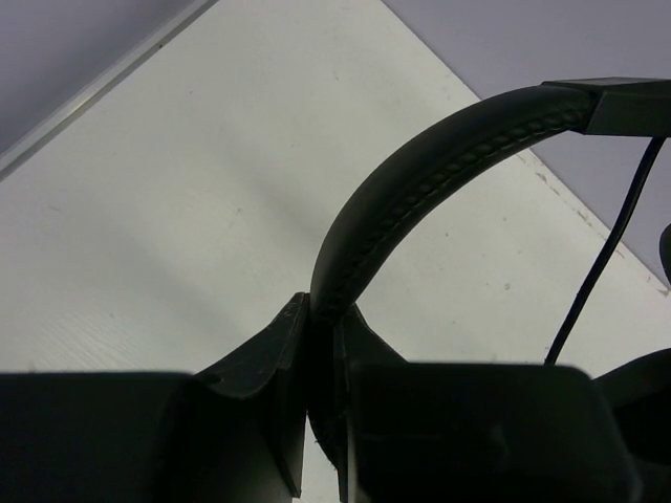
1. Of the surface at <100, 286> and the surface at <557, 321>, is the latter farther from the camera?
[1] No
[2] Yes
2
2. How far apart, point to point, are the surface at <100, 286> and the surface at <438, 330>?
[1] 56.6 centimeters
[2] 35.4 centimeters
2
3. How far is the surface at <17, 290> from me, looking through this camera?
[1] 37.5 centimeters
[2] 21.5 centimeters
1
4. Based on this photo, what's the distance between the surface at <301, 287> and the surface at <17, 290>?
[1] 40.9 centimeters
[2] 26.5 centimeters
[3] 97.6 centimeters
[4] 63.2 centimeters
2
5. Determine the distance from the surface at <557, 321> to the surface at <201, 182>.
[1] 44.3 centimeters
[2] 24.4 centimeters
1
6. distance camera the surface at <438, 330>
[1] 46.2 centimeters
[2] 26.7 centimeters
1
